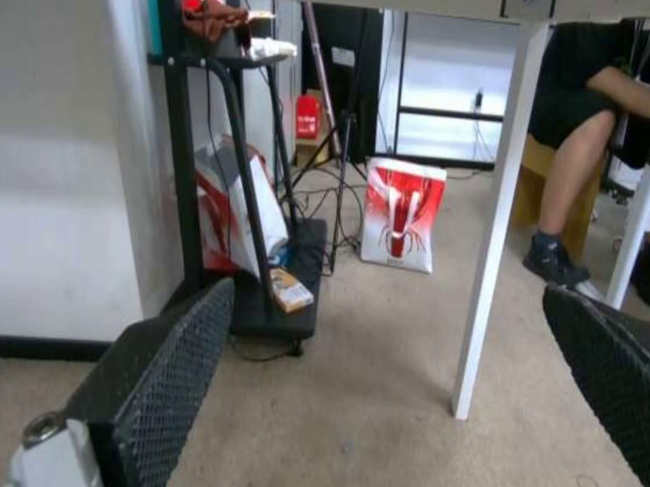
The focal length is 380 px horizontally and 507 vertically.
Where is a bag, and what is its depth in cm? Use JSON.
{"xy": [404, 190], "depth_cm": 145.8}
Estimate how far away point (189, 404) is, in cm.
8.8
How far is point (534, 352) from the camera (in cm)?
118.4
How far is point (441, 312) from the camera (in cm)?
132.7
